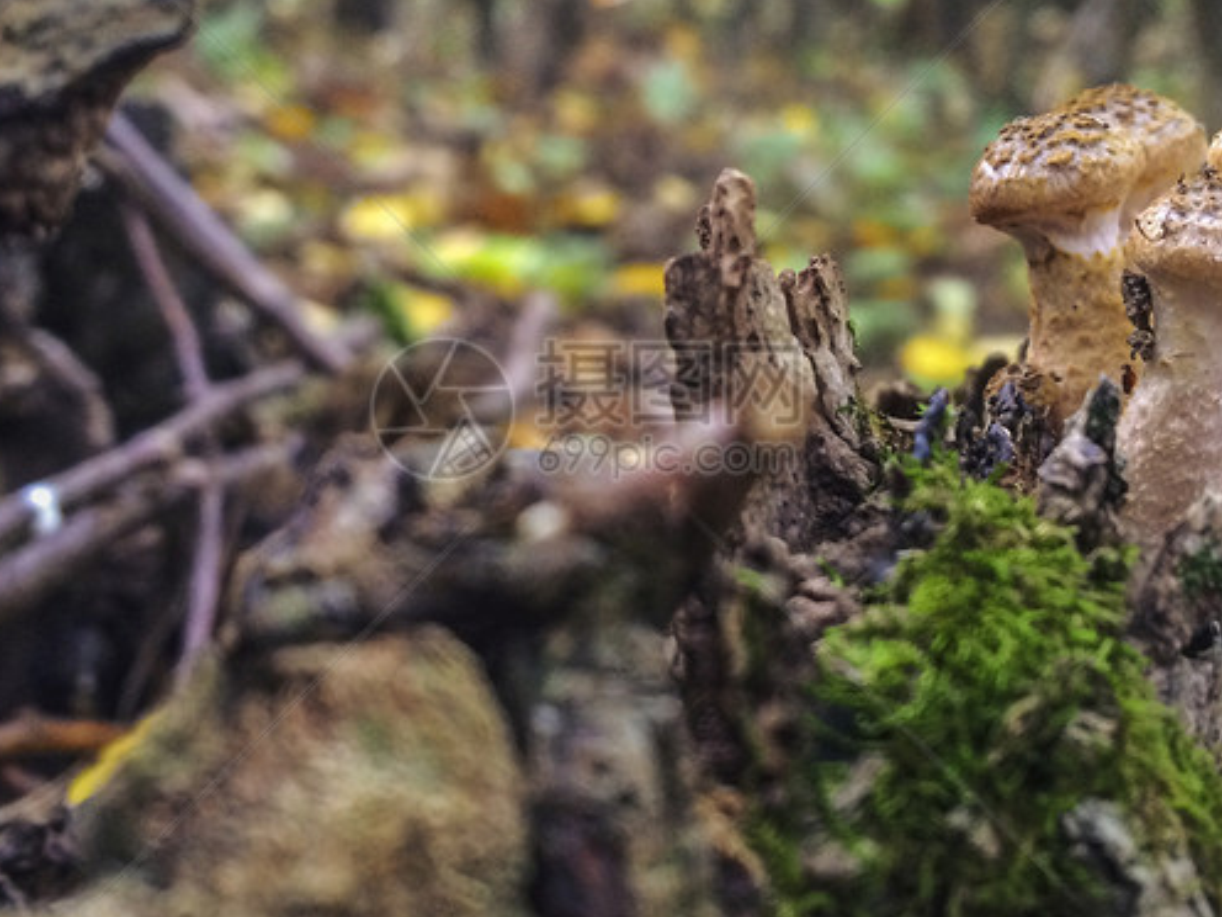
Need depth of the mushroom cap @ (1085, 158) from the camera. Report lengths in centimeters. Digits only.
22.5
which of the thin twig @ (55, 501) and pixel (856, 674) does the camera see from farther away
thin twig @ (55, 501)
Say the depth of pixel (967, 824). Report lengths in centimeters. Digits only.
17.8
